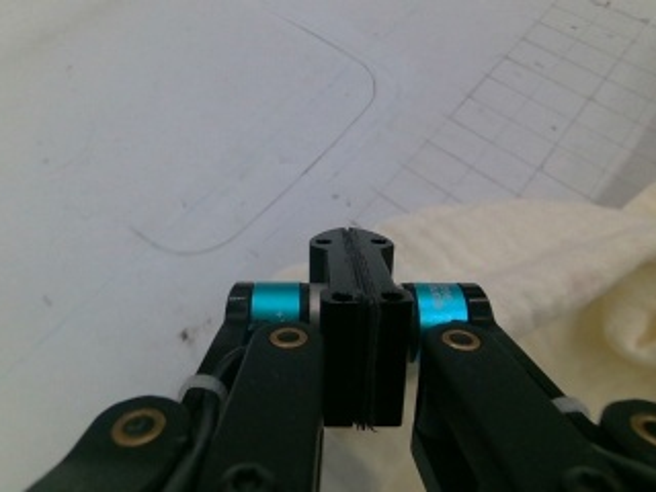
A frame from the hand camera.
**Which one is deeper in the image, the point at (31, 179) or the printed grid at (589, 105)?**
The printed grid at (589, 105) is more distant.

